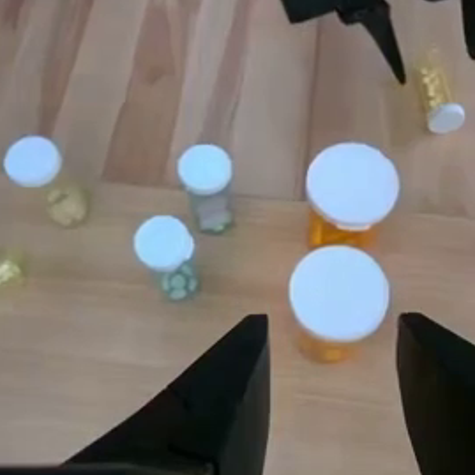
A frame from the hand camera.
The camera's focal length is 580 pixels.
**Question:** If someone behind the camera can't find the white cap @ 339,283, should I say check to the left or right of the small white-capped bottle @ 207,161?
(A) right
(B) left
**Answer:** (A)

**Question:** If paint floods the photo upward from the bottom, does the white cap @ 339,283 stay clear of it longer than the small white-capped bottle @ 207,161?
(A) no
(B) yes
**Answer:** (A)

**Question:** If the white cap @ 339,283 were dragged vertically to the bottom of the photo, would the bottom-right quarter contain it?
(A) yes
(B) no
**Answer:** (A)

